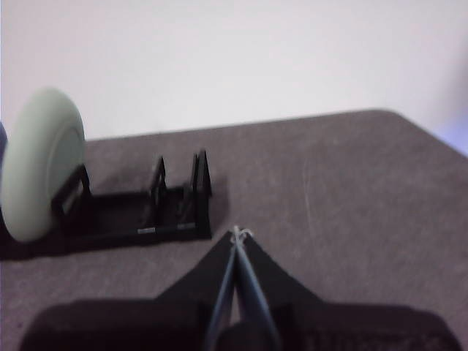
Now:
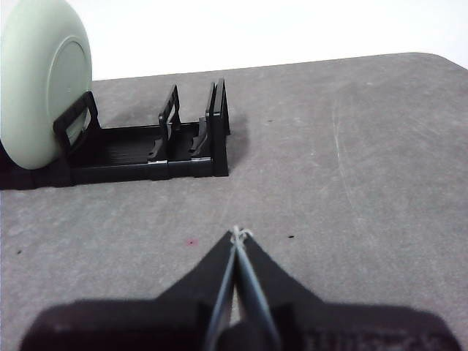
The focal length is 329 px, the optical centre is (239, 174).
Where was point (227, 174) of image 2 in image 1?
[210, 237]
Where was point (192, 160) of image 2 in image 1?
[178, 226]
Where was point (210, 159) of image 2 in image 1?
[195, 224]
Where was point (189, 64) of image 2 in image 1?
[172, 124]
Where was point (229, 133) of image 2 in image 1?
[211, 196]
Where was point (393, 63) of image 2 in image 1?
[356, 121]
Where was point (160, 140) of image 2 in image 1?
[148, 206]
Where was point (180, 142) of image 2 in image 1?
[167, 207]
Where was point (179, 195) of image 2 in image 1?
[167, 261]
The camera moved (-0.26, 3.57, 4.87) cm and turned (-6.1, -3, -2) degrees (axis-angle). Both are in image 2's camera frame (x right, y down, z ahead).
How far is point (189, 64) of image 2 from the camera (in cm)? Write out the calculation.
Same point in image 1: (172, 124)
Lens distortion: small
Without the rotation = (172, 124) rotated by (6.1, 3, 2) degrees = (191, 86)
Disparity in y = 86 - 64 = 22 px
Pixels from centre = 86 - 174 = -88 px
Depth = (focal length * move down - pixels from centre * move ahead) / disparity = (329 * 3.57 - (-88) * 4.87) / 22 = (1174.53 - (-428.56)) / 22 = 1603.09 / 22 = 72.9 cm
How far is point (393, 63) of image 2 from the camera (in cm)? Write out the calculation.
Same point in image 1: (356, 121)
Lens distortion: small
Without the rotation = (356, 121) rotated by (6.1, 3, 2) degrees = (381, 87)
Disparity in y = 87 - 63 = 24 px
Pixels from centre = 87 - 174 = -87 px
Depth = (focal length * move down - pixels from centre * move ahead) / disparity = (329 * 3.57 - (-87) * 4.87) / 24 = (1174.53 - (-423.69)) / 24 = 1598.22 / 24 = 66.6 cm
